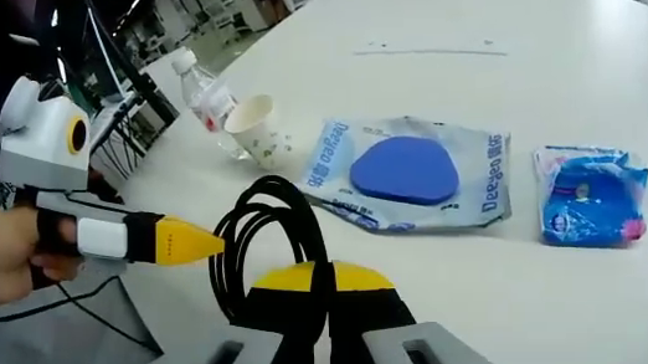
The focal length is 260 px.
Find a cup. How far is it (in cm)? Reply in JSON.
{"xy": [263, 148], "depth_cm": 30.2}
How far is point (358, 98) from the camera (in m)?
0.38
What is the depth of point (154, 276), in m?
0.28
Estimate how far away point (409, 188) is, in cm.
23.1
